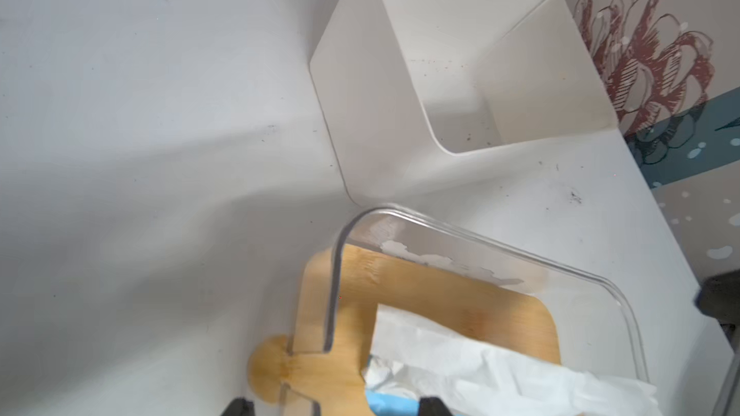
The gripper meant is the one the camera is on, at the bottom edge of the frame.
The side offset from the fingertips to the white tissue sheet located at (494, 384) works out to five centimetres to the right.
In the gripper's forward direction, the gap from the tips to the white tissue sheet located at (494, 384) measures two centimetres.
